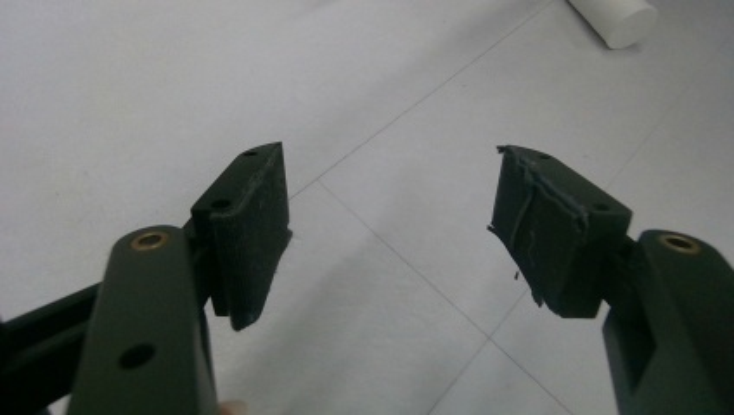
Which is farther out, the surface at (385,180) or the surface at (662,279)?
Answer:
Of the surface at (385,180) and the surface at (662,279), the one sitting further away is the surface at (385,180).
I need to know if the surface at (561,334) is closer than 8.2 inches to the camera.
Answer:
yes
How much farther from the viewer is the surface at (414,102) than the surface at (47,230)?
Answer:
How much farther the surface at (414,102) is than the surface at (47,230) from the camera: 1.6 inches.
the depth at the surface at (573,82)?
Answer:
Judging by eye, the surface at (573,82) is 7.9 inches from the camera.
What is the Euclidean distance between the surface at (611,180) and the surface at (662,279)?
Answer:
Taking depth into account, the surface at (611,180) and the surface at (662,279) are 4.9 inches apart.
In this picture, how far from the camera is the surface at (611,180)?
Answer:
Looking through the camera, the surface at (611,180) is about 6.6 inches away.
